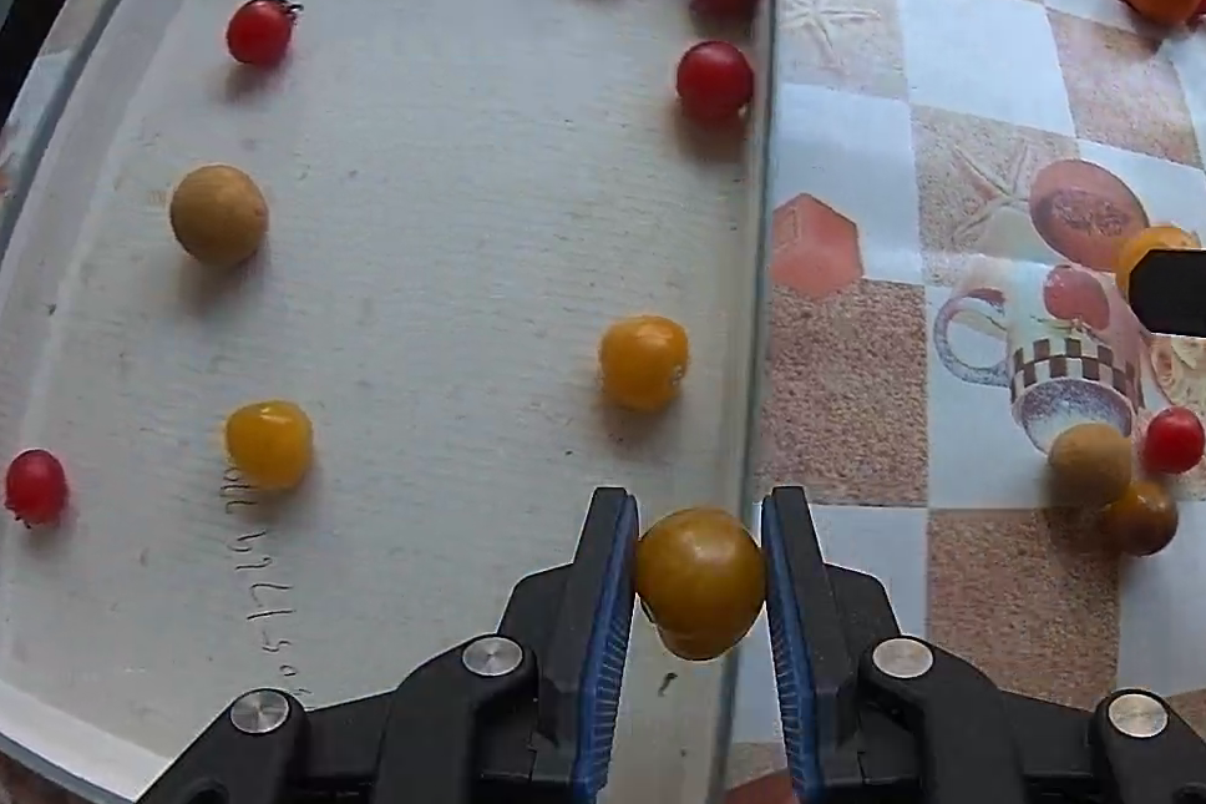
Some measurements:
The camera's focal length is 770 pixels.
The real-world width of the yellow-orange tomato at pixel x=640, y=352 is close to 2 cm.
From the shallow white felt-lined tray at pixel x=481, y=172 to the brown fruit at pixel x=218, y=217 it is 7 cm.
The distance between the lens and the shallow white felt-lined tray is 20 cm.
